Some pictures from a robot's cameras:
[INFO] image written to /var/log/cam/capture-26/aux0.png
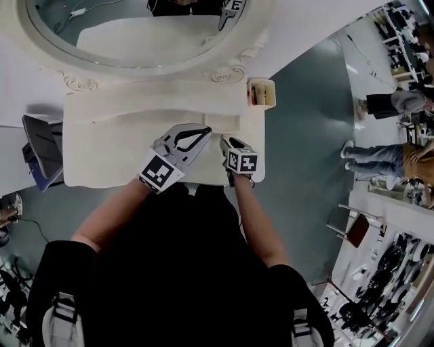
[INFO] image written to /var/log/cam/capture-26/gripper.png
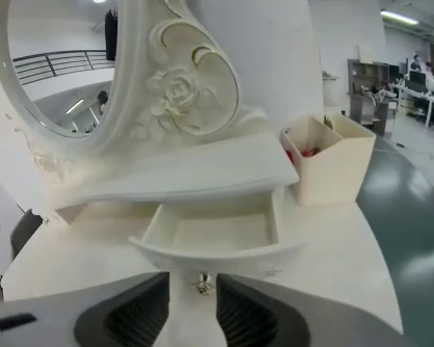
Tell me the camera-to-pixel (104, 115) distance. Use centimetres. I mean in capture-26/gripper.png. About 26.2 centimetres
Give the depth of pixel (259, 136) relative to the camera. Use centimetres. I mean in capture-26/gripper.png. About 27.2 centimetres
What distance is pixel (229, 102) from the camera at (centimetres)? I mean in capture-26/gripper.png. About 25.3 centimetres
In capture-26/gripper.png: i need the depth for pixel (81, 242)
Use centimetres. About 29.8 centimetres
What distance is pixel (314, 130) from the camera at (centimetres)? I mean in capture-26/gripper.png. About 29.2 centimetres
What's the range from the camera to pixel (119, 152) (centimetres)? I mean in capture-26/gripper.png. About 30.9 centimetres
